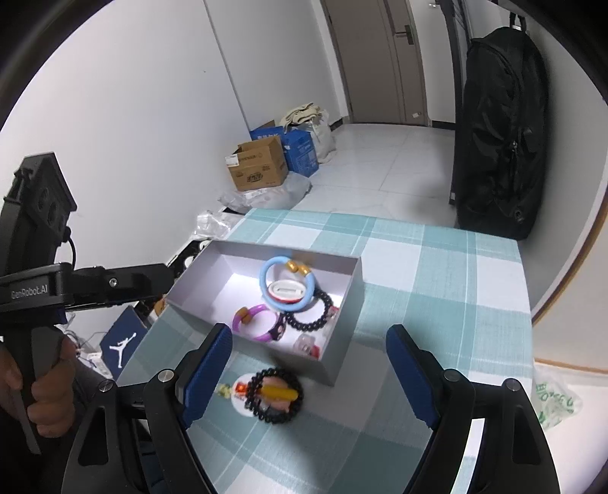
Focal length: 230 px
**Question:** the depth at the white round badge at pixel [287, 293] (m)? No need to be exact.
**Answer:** Around 0.23 m.

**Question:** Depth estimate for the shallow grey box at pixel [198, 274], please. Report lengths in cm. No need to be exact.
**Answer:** Around 25 cm.

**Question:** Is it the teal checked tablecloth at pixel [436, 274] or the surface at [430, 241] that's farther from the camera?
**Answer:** I think the surface at [430, 241].

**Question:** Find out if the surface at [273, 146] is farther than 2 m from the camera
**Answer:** No

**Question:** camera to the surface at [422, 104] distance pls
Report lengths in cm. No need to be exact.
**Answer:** It's about 168 cm away.

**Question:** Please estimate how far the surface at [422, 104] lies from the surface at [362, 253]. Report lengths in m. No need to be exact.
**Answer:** Best guess: 2.29 m.

